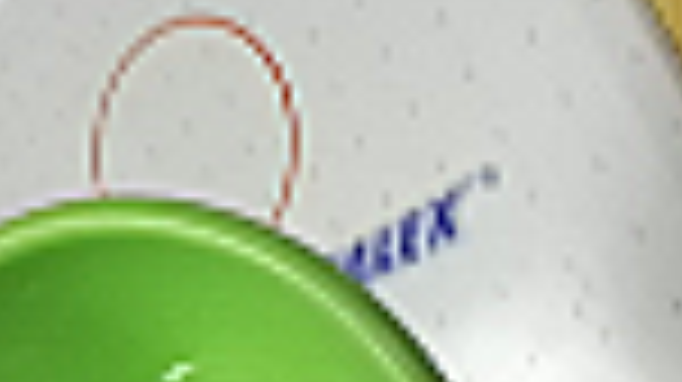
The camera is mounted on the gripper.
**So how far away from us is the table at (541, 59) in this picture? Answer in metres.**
about 0.281 metres

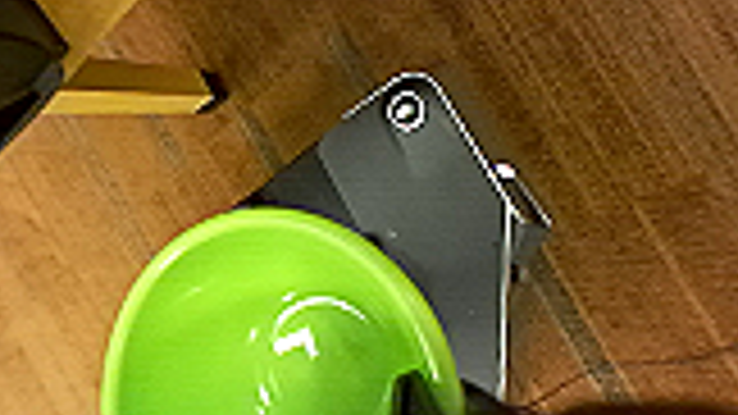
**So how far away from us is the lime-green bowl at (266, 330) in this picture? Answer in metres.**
about 0.159 metres

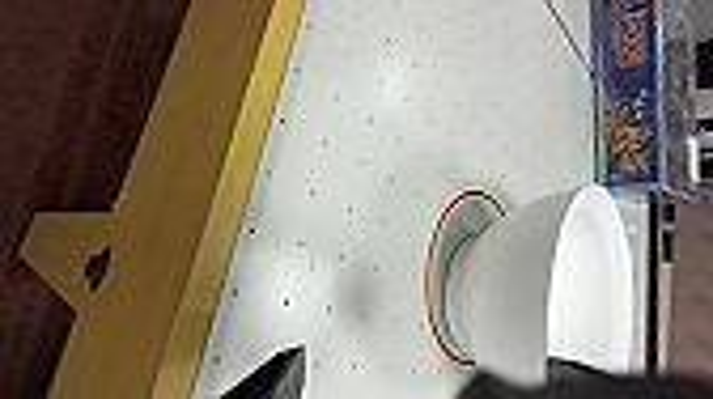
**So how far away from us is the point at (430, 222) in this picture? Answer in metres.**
about 0.248 metres

